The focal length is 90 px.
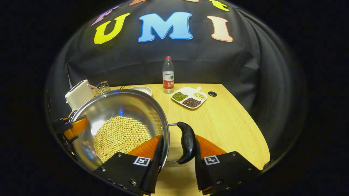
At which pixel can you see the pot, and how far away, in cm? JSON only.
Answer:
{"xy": [123, 106], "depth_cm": 22.4}

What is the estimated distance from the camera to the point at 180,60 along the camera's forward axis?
49.7 centimetres

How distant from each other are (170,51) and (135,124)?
49.4 cm

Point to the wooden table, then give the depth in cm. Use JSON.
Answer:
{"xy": [232, 122], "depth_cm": 29.9}

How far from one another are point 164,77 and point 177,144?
352 millimetres

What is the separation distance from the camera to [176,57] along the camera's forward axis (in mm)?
485

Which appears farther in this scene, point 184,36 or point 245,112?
point 184,36

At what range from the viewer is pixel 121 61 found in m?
0.468

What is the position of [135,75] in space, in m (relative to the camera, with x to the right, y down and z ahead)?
(-0.278, -0.196, 0.550)

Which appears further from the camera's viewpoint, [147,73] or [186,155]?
[147,73]

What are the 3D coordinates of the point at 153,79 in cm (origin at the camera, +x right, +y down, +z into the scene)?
(-15.2, -16.2, 57.6)

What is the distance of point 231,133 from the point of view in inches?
10.02

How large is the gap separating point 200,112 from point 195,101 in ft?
0.237

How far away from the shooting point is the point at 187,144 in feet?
0.340

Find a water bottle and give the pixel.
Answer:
[168,71]

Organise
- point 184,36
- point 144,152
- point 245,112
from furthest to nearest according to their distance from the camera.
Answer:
1. point 184,36
2. point 245,112
3. point 144,152

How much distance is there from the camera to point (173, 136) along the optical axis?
0.878ft

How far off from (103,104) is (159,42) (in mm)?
492

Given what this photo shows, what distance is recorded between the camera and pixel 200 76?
563 millimetres

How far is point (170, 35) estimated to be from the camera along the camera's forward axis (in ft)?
1.284
